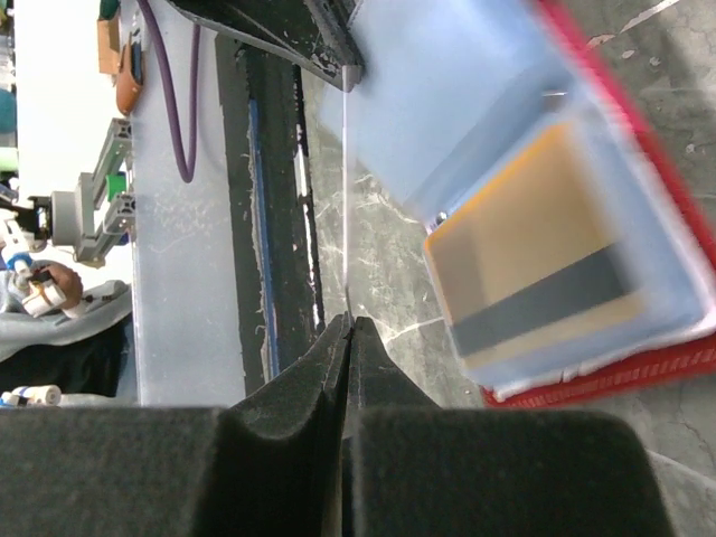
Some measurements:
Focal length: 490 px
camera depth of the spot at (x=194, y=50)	48.0 centimetres
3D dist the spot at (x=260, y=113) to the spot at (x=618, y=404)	30.4 centimetres
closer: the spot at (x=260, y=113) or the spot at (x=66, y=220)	The spot at (x=260, y=113)
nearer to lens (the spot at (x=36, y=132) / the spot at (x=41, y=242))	The spot at (x=41, y=242)
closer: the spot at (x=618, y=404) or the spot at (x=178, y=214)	The spot at (x=618, y=404)
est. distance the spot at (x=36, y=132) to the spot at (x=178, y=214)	220.4 centimetres
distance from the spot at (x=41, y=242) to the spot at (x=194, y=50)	68.6 centimetres
